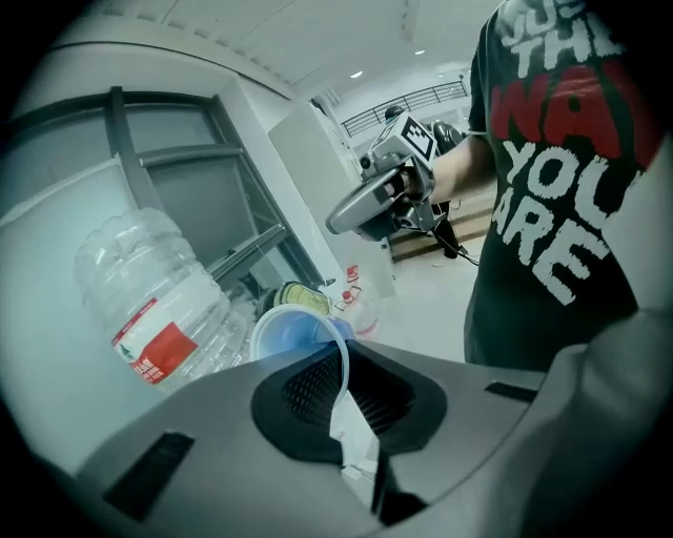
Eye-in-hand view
Q: What is the distance between the camera and the surface at <280, 253>?
A: Looks like 5.0 feet.
Q: From the camera's point of view, is the cup or the surface at <417, 307> farther away?
A: The surface at <417, 307> is further.
Q: How far does the surface at <474, 204> sit from the surface at <433, 266>?
A: roughly 4.0 feet
